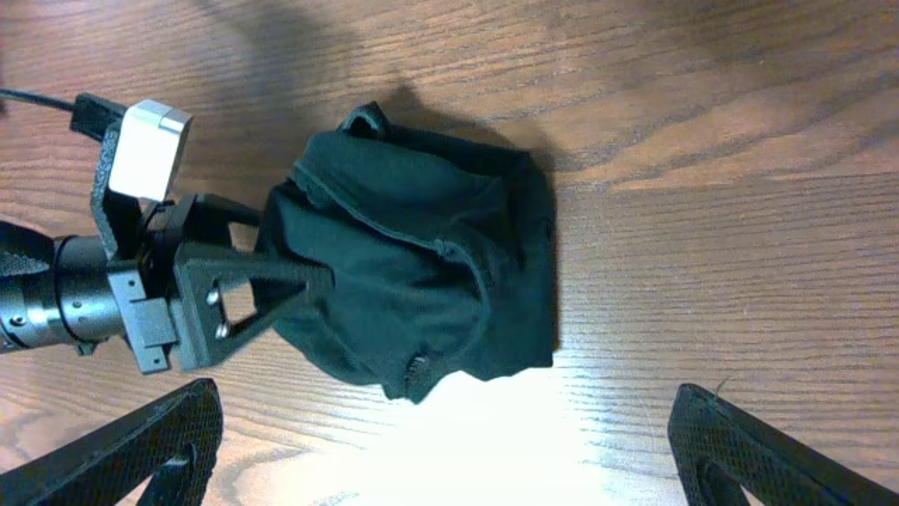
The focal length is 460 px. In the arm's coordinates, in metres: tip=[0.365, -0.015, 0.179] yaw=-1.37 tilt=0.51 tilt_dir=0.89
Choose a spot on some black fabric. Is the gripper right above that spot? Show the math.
Black fabric: at (408, 205)
Spot straight below the gripper: (551, 299)
Gap right in the picture: about -0.073 m
Gap up in the picture: about 0.053 m
Picture right, in the arm's axes = (cos(yaw), sin(yaw)) = (cos(-1.37), sin(-1.37)) = (0.199, -0.980)
Picture up, in the arm's axes = (-sin(yaw), cos(yaw)) = (0.980, 0.199)
Move = gap right * picture right + gap up * picture up = -0.073 * (0.199, -0.980) + 0.053 * (0.980, 0.199) = (0.037, 0.082) m
Goal = tip + move = (0.365, -0.015) + (0.037, 0.082) = (0.402, 0.067) m
Length of the move = sqrt(0.037^2 + 0.082^2) = 0.090 m
Lined up (within 0.02 m)? 0.090 >= 0.02, so no
